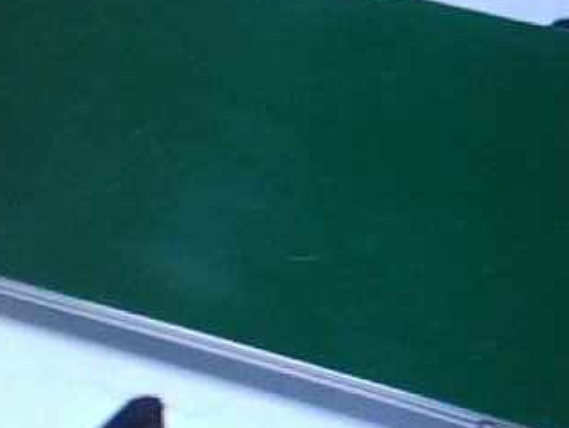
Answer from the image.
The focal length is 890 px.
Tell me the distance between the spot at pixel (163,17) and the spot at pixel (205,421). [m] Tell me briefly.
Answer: approx 0.155 metres
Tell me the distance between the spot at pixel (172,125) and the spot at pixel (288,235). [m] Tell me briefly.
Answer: approx 0.059 metres
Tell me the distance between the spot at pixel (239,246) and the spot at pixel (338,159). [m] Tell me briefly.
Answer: approx 0.046 metres
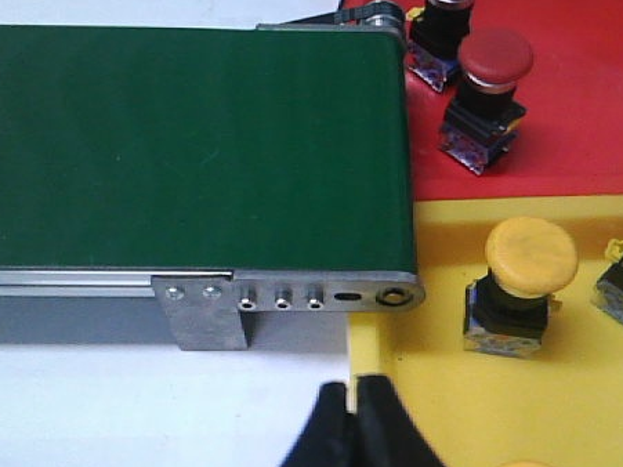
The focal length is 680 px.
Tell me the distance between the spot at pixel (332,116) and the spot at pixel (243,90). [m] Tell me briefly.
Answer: approx 0.047 metres
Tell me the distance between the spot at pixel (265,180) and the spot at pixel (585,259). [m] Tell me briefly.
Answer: approx 0.179 metres
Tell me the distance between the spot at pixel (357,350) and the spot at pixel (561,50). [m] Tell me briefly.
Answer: approx 0.277 metres
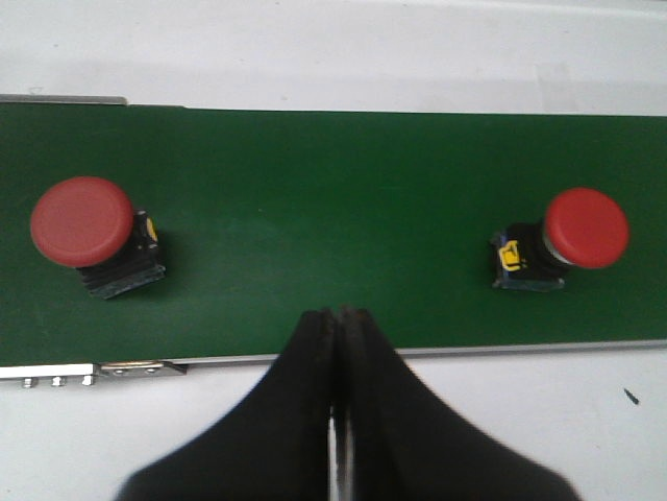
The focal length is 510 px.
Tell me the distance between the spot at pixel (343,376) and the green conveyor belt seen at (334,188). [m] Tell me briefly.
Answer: approx 0.206 metres
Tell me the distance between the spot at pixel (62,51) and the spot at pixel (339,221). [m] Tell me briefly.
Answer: approx 0.260 metres
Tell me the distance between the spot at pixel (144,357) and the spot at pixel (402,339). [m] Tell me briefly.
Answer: approx 0.135 metres
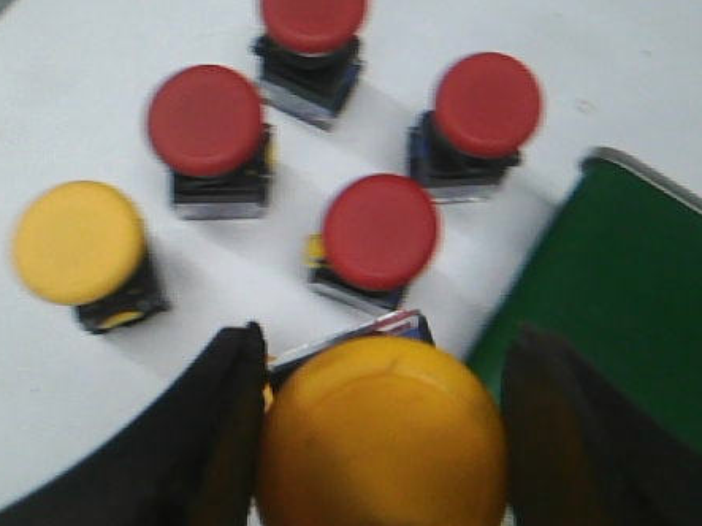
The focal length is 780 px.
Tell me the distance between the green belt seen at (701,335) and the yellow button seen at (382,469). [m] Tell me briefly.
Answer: approx 0.172 metres
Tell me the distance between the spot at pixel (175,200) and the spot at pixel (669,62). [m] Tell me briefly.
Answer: approx 0.227 metres
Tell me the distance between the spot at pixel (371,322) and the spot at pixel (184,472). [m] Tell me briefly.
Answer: approx 0.227 metres
